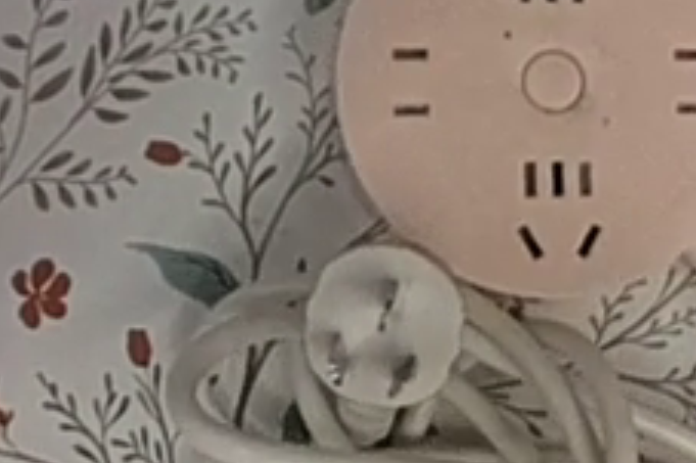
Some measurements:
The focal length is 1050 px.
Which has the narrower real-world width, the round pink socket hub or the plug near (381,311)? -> plug
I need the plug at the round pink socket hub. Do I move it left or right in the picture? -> right
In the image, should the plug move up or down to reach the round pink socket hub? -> up
